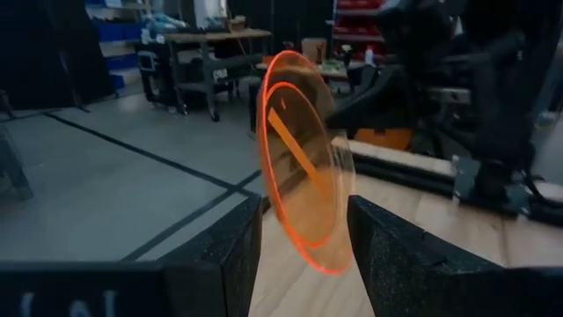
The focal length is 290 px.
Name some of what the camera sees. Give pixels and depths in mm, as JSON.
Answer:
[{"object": "plate", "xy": [303, 167], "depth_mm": 211}]

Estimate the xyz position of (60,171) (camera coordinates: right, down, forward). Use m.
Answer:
(-1.932, 0.088, 2.442)

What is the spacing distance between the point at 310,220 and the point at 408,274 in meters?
0.129

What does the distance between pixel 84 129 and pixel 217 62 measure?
5.877 ft

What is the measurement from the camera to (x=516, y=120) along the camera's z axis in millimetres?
462

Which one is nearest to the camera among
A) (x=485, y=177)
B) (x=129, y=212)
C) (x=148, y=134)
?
(x=485, y=177)

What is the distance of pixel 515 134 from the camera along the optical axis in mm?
476

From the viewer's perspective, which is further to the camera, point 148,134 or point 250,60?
point 250,60

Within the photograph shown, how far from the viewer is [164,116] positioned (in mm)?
3802

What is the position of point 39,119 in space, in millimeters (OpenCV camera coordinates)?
(-3214, -550, 3709)

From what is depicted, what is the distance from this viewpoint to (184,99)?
12.733 feet

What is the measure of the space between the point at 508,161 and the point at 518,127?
0.073 metres

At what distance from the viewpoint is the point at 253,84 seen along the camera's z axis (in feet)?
10.705

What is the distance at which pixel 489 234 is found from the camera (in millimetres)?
492

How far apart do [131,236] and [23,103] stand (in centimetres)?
342.1

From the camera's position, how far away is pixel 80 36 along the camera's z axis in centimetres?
384.7

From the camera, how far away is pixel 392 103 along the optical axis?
261 millimetres

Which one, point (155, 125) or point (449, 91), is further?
point (155, 125)
